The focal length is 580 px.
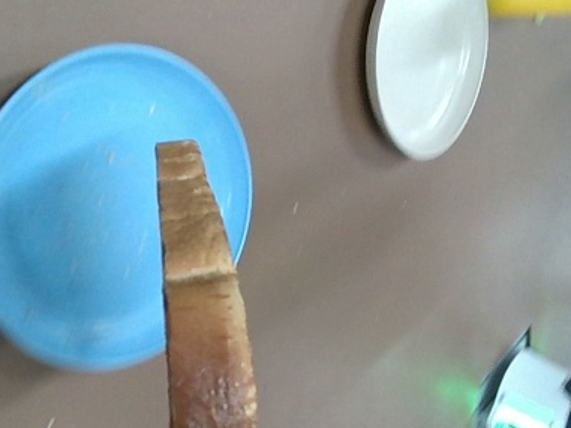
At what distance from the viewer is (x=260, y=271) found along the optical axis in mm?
493

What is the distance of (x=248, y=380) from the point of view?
11.5 centimetres

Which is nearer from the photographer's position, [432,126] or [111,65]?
[111,65]

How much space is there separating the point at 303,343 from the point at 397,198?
18.7cm

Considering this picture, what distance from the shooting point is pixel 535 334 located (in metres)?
1.041

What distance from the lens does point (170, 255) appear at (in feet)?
0.443

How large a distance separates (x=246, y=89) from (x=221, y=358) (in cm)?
35.3

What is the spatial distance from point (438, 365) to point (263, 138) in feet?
1.528

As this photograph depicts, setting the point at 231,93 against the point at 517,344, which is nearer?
the point at 231,93

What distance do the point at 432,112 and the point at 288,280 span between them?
0.786ft

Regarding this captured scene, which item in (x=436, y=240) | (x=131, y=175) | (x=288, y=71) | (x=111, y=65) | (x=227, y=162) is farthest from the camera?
(x=436, y=240)

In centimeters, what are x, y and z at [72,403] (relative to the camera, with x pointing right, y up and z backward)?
(-14.6, -13.0, -38.1)

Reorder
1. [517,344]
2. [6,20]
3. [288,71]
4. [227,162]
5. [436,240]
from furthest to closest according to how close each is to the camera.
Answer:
1. [517,344]
2. [436,240]
3. [288,71]
4. [227,162]
5. [6,20]

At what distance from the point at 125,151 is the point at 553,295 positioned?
0.935 m

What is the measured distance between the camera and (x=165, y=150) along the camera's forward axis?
7.43 inches

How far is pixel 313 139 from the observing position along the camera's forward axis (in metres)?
0.512

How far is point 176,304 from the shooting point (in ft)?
0.403

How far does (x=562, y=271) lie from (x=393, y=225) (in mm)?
601

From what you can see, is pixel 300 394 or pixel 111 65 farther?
pixel 300 394

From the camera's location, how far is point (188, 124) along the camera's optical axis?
0.399m

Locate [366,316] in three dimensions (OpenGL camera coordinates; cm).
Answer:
(8.6, -11.1, -62.5)

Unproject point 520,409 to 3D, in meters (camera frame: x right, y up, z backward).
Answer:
(0.353, -0.295, -0.874)

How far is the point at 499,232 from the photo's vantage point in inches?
32.84
